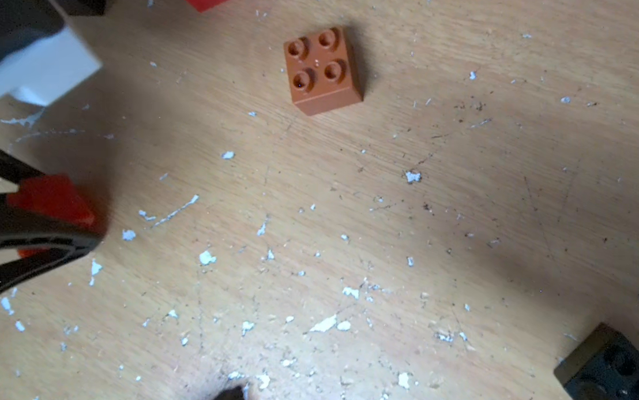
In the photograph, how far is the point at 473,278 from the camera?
175 millimetres

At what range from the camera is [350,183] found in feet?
0.661

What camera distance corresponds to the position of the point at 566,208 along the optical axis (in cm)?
16.4

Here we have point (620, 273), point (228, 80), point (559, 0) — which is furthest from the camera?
point (228, 80)

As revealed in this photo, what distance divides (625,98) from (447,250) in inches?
4.31

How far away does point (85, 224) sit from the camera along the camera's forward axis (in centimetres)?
23.3

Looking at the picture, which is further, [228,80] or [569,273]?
[228,80]

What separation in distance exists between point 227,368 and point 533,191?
17.4 cm

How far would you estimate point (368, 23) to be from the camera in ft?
0.682

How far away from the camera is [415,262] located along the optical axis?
186 mm

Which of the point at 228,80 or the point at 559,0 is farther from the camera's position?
the point at 228,80

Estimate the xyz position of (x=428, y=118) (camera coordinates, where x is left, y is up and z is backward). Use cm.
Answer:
(-5.7, 3.9, -19.1)

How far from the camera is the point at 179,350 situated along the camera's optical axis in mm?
224

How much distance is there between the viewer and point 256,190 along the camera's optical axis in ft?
0.719

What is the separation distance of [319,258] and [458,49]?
0.406 ft

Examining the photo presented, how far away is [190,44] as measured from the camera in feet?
0.802

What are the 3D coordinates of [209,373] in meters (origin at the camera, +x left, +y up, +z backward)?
(0.053, -0.082, -0.217)

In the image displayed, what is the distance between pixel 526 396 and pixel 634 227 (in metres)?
0.087

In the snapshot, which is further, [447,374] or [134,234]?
[134,234]

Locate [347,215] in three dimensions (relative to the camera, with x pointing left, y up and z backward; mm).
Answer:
(-16, -7, -200)

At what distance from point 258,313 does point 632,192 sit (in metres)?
0.190

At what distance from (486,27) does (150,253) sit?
0.213m

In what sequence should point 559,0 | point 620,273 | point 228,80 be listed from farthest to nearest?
1. point 228,80
2. point 559,0
3. point 620,273
